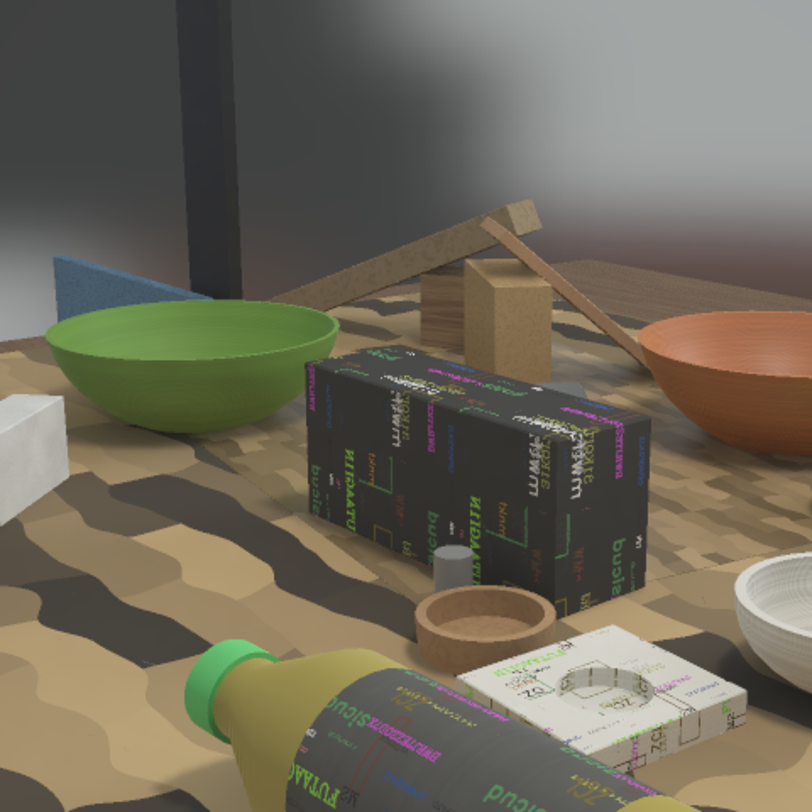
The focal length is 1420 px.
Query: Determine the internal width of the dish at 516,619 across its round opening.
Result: 0.045 metres
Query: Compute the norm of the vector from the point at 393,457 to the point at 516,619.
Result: 0.108 metres
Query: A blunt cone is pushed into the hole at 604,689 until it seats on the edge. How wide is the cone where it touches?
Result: 0.034 metres
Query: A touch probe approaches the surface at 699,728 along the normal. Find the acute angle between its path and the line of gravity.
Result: 90 degrees
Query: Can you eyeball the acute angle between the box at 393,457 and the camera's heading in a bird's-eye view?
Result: 38 degrees
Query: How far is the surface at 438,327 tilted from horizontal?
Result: 90 degrees
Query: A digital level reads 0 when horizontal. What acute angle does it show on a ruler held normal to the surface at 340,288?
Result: 0 degrees
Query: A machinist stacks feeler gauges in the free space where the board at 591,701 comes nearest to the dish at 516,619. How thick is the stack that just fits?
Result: 0.006 metres
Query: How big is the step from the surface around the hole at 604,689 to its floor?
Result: 0.007 metres
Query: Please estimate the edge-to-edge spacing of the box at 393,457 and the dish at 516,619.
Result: 0.010 metres
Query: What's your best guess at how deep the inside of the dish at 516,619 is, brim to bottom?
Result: 0.011 metres
